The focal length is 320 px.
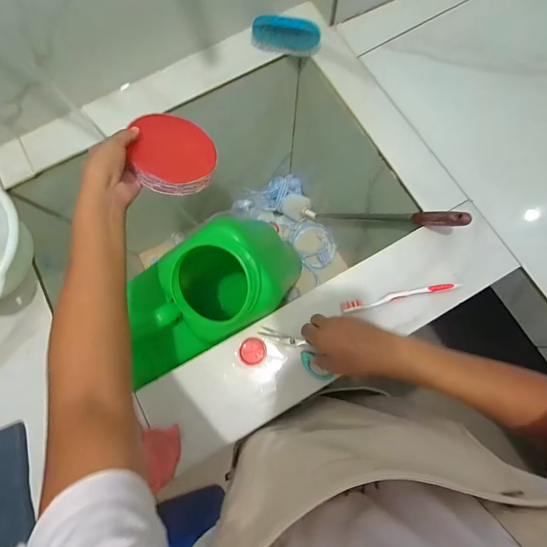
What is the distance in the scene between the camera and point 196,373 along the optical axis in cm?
47.2

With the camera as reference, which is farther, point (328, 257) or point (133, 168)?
point (328, 257)

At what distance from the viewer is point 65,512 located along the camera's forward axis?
0.20 m

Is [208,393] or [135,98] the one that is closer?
[208,393]

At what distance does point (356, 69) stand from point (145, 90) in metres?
0.39

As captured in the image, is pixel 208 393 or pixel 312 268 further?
pixel 312 268

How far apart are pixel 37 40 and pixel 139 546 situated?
628 millimetres

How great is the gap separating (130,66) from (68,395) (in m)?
0.56

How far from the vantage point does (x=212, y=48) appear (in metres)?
0.59

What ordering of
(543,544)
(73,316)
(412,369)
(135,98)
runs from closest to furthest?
(543,544) < (73,316) < (412,369) < (135,98)

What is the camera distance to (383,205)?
617 mm

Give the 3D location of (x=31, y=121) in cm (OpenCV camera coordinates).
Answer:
(-42.2, -26.5, 56.4)

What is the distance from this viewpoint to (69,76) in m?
0.54

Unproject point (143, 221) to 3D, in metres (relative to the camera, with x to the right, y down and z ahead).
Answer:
(-0.432, -0.172, 1.079)

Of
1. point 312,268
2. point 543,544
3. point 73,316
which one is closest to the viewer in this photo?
point 543,544

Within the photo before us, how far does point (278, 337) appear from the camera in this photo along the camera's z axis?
481 millimetres

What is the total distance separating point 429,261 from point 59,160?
2.145 ft

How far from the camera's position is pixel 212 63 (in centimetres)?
59.3

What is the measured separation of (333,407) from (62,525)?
12.87 inches

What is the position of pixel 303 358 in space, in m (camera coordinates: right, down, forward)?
(0.043, 0.124, 0.474)

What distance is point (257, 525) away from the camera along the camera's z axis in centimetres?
22.5

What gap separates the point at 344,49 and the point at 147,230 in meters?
0.80

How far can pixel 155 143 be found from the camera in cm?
43.5
